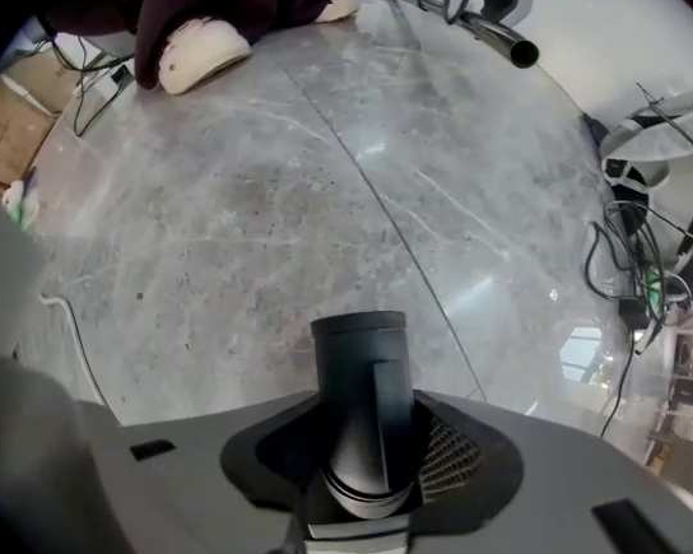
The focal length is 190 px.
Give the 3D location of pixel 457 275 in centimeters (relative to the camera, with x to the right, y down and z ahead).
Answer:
(8.4, -0.2, 13.2)

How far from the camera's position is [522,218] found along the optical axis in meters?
0.142

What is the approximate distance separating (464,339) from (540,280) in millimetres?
107

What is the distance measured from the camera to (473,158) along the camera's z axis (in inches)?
5.99

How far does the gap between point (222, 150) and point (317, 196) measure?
11.3cm

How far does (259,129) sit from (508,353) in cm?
30.3

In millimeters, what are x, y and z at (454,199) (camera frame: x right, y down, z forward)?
(89, -68, 143)

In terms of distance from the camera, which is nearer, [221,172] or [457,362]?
[457,362]

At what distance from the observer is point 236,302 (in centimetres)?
12.9

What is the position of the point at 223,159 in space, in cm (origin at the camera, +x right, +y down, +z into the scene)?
(-11.3, -10.7, 15.1)

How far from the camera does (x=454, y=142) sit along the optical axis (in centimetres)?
15.5

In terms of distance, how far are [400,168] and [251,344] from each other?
0.177m

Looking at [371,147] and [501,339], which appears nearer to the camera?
[501,339]

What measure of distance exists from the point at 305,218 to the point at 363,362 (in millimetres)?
110

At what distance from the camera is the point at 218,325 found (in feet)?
0.415

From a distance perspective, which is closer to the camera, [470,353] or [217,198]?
[470,353]

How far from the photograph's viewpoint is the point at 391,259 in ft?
0.439

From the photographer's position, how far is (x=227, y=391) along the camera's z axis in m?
0.118

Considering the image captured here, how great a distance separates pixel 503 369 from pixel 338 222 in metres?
0.180

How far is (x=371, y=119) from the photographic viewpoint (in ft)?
0.518

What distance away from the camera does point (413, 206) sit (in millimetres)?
141
